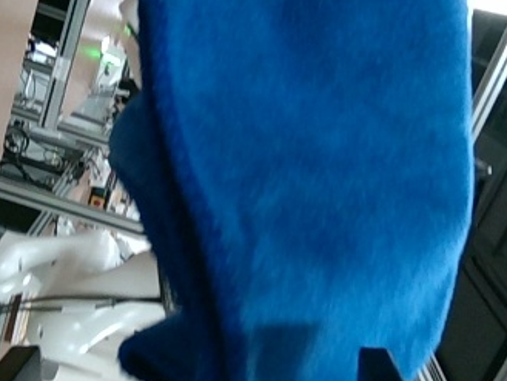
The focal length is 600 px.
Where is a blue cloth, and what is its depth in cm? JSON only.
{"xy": [292, 147], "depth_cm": 16.0}
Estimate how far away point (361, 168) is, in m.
0.167
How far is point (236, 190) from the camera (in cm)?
15.4
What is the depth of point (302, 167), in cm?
16.1
